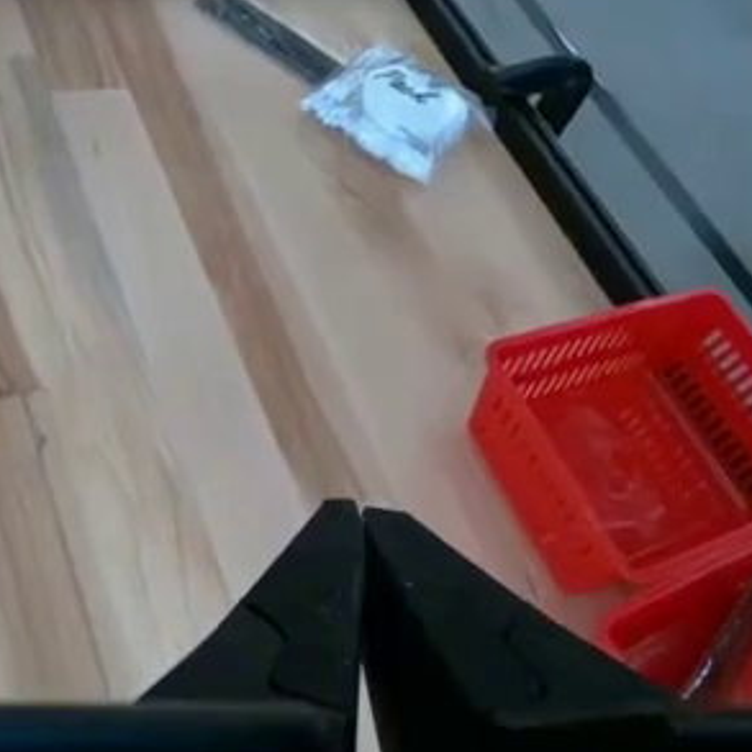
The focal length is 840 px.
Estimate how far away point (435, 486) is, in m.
0.381
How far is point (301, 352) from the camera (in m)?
0.401
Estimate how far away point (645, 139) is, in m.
2.262
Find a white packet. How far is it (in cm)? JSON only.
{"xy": [401, 109], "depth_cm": 50.3}
